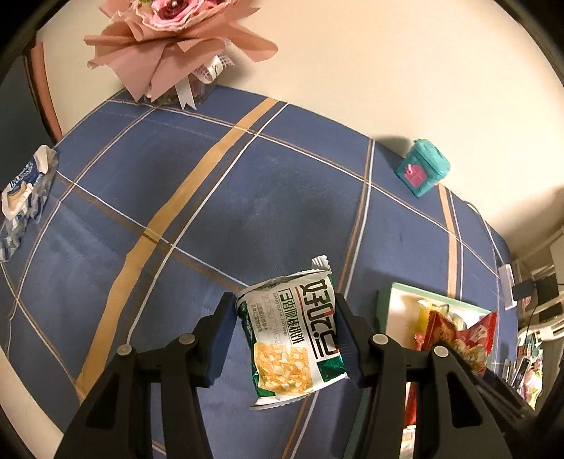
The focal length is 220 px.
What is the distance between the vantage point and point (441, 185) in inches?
15.83

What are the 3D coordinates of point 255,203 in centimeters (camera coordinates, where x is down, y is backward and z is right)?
(-4.8, -26.4, -3.2)

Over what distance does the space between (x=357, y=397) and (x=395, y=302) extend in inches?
4.96

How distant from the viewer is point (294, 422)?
0.17m

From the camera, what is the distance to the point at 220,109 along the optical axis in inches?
13.53

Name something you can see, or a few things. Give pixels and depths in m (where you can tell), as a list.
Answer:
- teal toy box (421,166): 0.307 m
- red packet (458,339)
- blue plaid tablecloth (212,198): 0.255 m
- pink flower bouquet (169,46)
- tray (384,300): 0.222 m

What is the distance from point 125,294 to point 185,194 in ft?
0.47

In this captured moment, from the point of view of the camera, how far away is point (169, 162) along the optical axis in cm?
26.6

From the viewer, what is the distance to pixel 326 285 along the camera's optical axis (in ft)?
0.34

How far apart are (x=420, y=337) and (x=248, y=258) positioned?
217 millimetres

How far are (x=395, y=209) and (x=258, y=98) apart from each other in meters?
0.35

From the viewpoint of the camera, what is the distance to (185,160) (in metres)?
0.27

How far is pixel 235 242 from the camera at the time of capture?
0.24 metres

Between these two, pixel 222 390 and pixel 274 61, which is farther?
pixel 274 61

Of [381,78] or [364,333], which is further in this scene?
[381,78]

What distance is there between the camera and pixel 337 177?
1.032ft

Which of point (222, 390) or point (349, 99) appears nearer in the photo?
point (222, 390)

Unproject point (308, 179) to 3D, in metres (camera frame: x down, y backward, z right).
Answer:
(-0.090, -0.299, 0.039)
